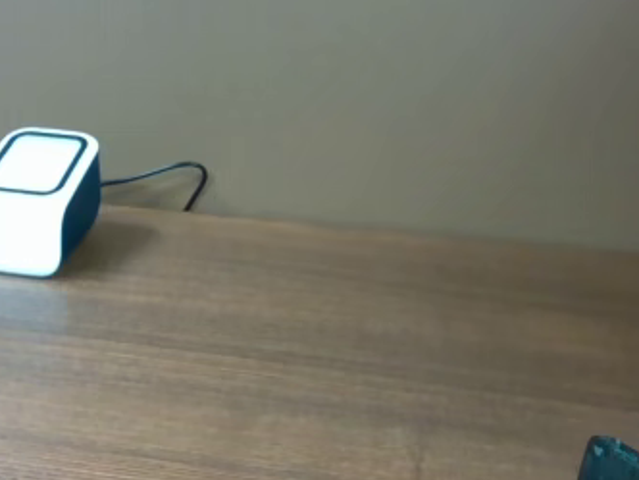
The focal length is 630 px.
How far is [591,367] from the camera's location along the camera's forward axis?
1.536ft

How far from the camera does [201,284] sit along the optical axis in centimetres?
51.7

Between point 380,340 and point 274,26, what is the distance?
30.4 centimetres

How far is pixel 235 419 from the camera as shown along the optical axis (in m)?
0.376

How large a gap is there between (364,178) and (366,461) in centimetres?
33.7

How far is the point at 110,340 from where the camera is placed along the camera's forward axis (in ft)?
1.417

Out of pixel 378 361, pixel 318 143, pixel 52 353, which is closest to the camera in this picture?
pixel 52 353

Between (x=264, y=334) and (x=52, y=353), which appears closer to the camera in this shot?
(x=52, y=353)

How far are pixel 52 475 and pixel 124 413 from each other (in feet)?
0.188

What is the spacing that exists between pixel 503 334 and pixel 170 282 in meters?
0.269

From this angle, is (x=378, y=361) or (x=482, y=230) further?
(x=482, y=230)

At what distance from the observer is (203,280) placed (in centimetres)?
52.1

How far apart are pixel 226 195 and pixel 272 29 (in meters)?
0.173

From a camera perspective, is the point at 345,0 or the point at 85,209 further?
the point at 345,0

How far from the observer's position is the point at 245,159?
0.630m

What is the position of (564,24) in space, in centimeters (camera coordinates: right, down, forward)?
(22.0, -19.4, 57.4)

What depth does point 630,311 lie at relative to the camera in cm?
55.0

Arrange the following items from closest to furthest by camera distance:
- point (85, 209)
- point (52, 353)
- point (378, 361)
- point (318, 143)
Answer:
1. point (52, 353)
2. point (378, 361)
3. point (85, 209)
4. point (318, 143)

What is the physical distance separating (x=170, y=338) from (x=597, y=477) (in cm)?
38.1

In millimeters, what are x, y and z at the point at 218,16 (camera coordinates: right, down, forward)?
(-94, -207, 571)

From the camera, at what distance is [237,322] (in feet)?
1.541

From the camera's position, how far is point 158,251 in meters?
0.559

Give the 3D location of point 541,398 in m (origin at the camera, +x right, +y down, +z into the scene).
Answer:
(0.148, 0.106, 0.428)
